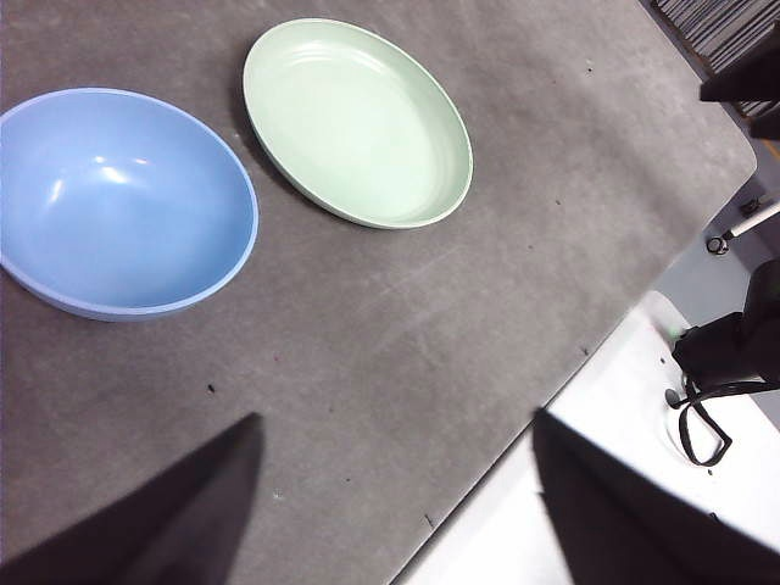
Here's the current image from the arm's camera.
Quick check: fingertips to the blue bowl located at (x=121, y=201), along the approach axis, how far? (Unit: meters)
0.227 m
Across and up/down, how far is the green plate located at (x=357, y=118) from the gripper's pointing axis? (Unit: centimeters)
left 3.6 cm, up 4.5 cm
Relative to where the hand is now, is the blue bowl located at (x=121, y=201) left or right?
left
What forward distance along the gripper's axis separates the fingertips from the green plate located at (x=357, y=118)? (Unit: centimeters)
38.7 cm
